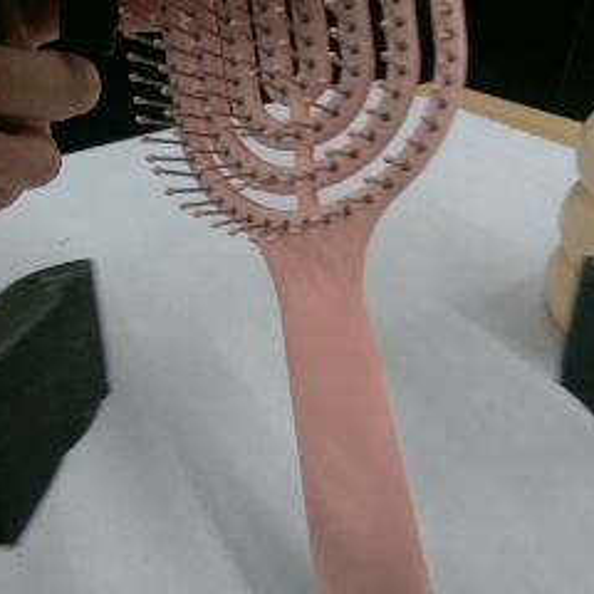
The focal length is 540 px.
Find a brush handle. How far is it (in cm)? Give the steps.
Position in the image: (367, 555)
Edges: (299, 426), (389, 410)
Apparent span = √((389 − 299)² + (426 − 410)²) = 91 px
Physical span ≈ 2.2 cm
Distance from the camera = focal length × physical span ÷ apparent span = 540 × 2.2 ÷ 91 = 13.1 cm
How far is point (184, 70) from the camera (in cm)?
13.3
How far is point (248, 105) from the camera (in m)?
0.13
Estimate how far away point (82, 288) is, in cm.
8.3
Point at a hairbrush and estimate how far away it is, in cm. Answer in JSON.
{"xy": [283, 80], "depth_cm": 13.1}
